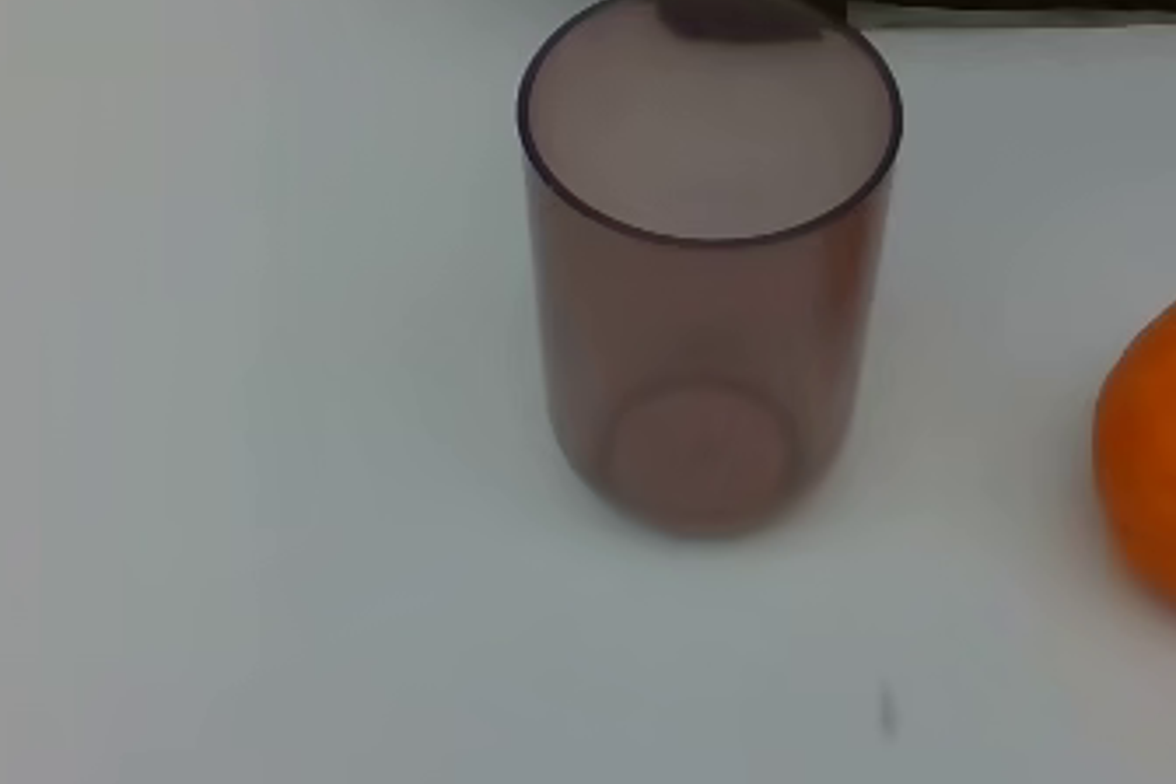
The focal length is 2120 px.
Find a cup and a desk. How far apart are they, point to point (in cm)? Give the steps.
Cup: at (708, 260), depth ~ 36.8 cm
Desk: at (89, 509), depth ~ 44.4 cm
Difference across the image ~ 13.5 cm
Depth difference = 44.4 - 36.8 = 7.6 cm
Distance = sqrt(difference across the image**2 + depth difference**2) = sqrt(13.5**2 + 7.6**2) = 15.5 cm
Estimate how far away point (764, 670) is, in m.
0.427
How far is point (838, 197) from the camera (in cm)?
40.2
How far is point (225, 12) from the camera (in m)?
0.532
